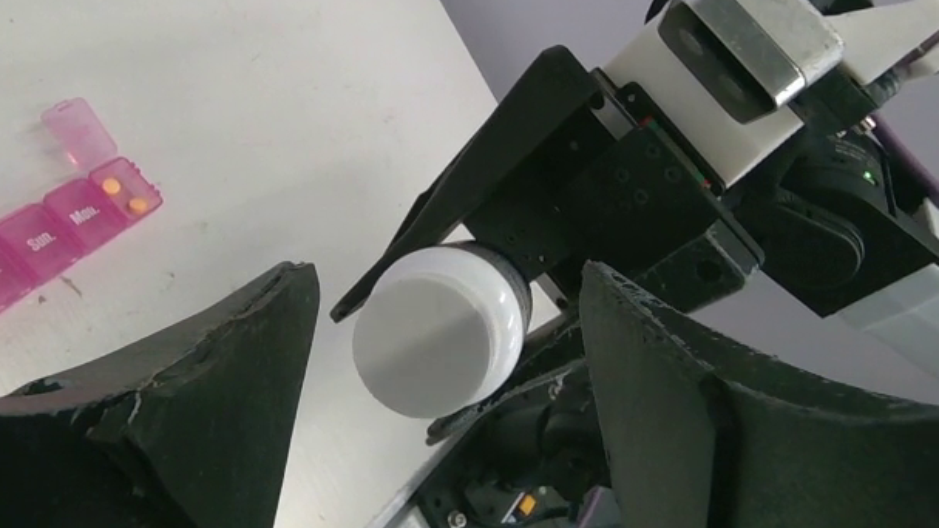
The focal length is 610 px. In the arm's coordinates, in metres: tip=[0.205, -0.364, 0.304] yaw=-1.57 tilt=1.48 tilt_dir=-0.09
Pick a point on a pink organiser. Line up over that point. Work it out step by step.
Pink organiser: at (0, 264)
Spot straight below the gripper: (94, 437)
Gap right in the image ≈ -0.074 m
Gap up in the image ≈ 0.070 m
Image right, in the arm's axes = (cos(yaw), sin(yaw)) = (cos(-1.57), sin(-1.57)) = (0.001, -1.000)
Image up, in the arm's axes = (-sin(yaw), cos(yaw)) = (1.000, 0.001)
Move = gap right × image right + gap up × image up = -0.074 × (0.001, -1.000) + 0.070 × (1.000, 0.001) = (0.070, 0.074) m
New position = tip + move = (0.205, -0.364) + (0.070, 0.074) = (0.275, -0.290) m
Distance to move = √(0.070² + 0.074²) = 0.102 m
Lined up to begin with (within 0.02 m)? 0.102 ≥ 0.02, so no
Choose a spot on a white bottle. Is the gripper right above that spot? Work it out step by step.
White bottle: at (442, 323)
Spot straight below the gripper: (94, 437)
Gap right in the image ≈ 0.012 m
Gap up in the image ≈ -0.005 m, after correcting for the viewing angle (in raw pixels, the point is above the landing spot)
Image right, in the arm's axes = (cos(yaw), sin(yaw)) = (cos(-1.57), sin(-1.57)) = (0.001, -1.000)
Image up, in the arm's axes = (-sin(yaw), cos(yaw)) = (1.000, 0.001)
Move = gap right × image right + gap up × image up = 0.012 × (0.001, -1.000) + (-0.005) × (1.000, 0.001) = (-0.005, -0.012) m
New position = tip + move = (0.205, -0.364) + (-0.005, -0.012) = (0.200, -0.376) m
Distance to move = √((-0.005)² + (-0.012)²) = 0.013 m
Lined up (within 0.02 m)? 0.013 < 0.02, so yes
